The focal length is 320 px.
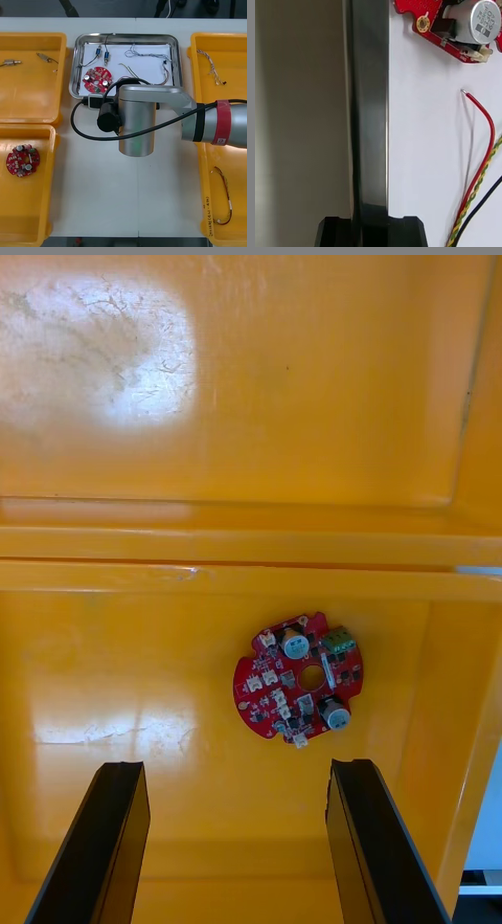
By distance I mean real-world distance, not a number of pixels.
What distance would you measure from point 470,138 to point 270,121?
124 mm

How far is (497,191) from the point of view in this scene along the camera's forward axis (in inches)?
9.40

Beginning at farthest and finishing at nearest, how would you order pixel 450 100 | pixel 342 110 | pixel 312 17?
pixel 450 100 > pixel 342 110 > pixel 312 17

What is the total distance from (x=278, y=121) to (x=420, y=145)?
82mm

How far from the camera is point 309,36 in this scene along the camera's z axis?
0.117 metres

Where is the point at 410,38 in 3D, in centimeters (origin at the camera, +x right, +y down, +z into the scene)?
(1.5, -3.9, 14.6)

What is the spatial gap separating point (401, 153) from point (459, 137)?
0.043 metres

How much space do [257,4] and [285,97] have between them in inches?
1.40

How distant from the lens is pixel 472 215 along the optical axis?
230mm

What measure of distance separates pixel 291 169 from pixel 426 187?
87 millimetres

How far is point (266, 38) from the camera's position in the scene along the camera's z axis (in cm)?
10.8

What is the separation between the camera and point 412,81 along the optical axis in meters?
0.157

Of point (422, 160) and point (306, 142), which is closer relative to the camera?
point (306, 142)

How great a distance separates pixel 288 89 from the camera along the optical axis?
0.396ft

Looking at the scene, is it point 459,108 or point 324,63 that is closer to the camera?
point 324,63

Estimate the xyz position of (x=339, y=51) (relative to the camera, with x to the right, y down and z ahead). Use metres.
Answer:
(-0.016, -0.029, 0.126)

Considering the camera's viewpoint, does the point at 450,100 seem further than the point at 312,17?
Yes

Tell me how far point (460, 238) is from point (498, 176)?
0.049m

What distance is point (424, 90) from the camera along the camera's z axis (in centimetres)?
16.4

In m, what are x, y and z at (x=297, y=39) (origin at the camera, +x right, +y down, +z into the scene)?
(-0.030, -0.031, 0.115)

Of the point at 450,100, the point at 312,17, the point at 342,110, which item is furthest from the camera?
the point at 450,100

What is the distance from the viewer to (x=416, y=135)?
0.173 metres

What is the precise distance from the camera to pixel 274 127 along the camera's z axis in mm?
123
